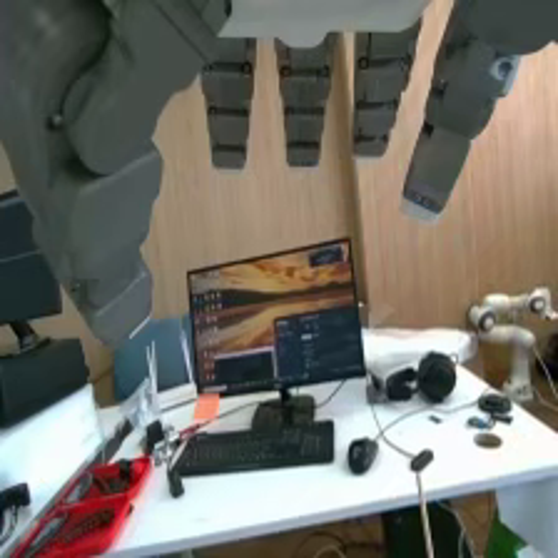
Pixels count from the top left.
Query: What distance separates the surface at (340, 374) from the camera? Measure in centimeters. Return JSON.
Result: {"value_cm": 104.1}
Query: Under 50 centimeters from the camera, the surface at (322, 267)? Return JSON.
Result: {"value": false}
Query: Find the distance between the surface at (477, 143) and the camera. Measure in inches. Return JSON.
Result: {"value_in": 98.7}
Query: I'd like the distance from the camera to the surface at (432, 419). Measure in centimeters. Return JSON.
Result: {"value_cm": 92.3}
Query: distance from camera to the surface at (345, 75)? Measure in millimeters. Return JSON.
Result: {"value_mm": 2651}
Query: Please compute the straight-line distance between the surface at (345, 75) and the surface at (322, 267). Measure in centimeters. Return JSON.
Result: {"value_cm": 200.1}
